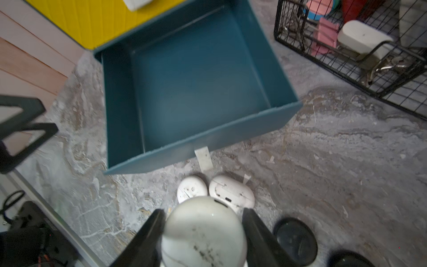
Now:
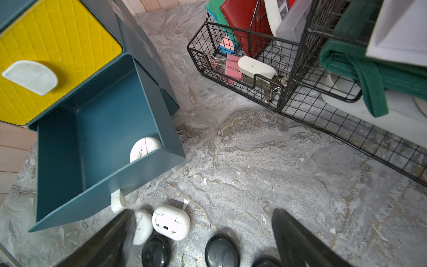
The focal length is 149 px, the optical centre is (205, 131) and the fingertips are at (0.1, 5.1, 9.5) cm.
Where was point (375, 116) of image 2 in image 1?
out of view
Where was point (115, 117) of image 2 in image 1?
[182, 67]
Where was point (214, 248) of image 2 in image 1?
[288, 230]
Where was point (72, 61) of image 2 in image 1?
out of view
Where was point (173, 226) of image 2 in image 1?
[238, 199]
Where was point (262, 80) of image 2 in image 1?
[371, 55]
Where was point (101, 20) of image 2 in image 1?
out of view
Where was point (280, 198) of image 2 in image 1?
[369, 194]
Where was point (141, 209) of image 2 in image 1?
[192, 175]
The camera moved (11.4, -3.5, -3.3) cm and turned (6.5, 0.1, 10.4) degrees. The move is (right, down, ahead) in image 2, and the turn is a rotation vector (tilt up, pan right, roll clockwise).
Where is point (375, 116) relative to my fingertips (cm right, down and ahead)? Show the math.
Same point in image 1: out of view, so can't triangulate
Estimated depth ~ 14.5 cm
Right of the camera ~ 16.7 cm
Down from the camera ~ -1.4 cm
Offset = (right, down, depth) - fingertips = (16.7, -1.4, 14.5) - (0.1, 5.1, 9.5) = (16.6, -6.5, 5.0) cm
If I closed now, would that point be between the fingertips? no
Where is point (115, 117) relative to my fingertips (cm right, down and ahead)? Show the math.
Same point in image 1: (182, 67)
Lens distortion: small
Without the rotation = (182, 67) rotated by (-6.5, -0.1, -10.4) degrees = (173, 91)
Disparity in x = 173 - 115 = 58 px
Pixels from centre = 173 - 205 = -32 px
Depth = (focal length * move right - pixels from centre * move ahead) / disparity = (149 * 11.4 - (-32) * (-3.3)) / 58 = (1698.6 - 105.6) / 58 = 1593 / 58 = 27.5 cm
Right of the camera ~ -16.5 cm
Down from the camera ~ -2.4 cm
Offset = (right, down, depth) - fingertips = (-16.5, -2.4, 27.5) - (0.1, 5.1, 9.5) = (-16.6, -7.5, 18.0) cm
If I closed now, would that point be between the fingertips? no
